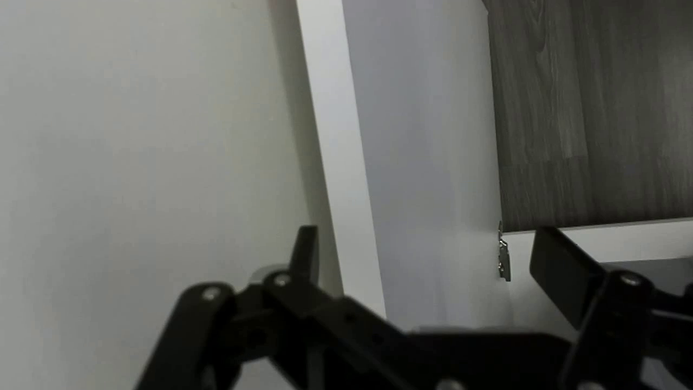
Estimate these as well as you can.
Q: What depth does the camera see point x=366, y=218 at?
1) 0.168 m 2) 0.062 m 3) 0.102 m
A: 1)
Q: how far point x=646, y=181 from point x=155, y=361
1) 1.029 m 2) 0.723 m
A: 1)
Q: Point x=155, y=361 — depth?
1) 0.141 m 2) 0.393 m 3) 0.084 m 4) 0.235 m
A: 3)
Q: From this vantage point, how far off is point x=646, y=181?
1) 0.854 m 2) 1.197 m
A: 1)
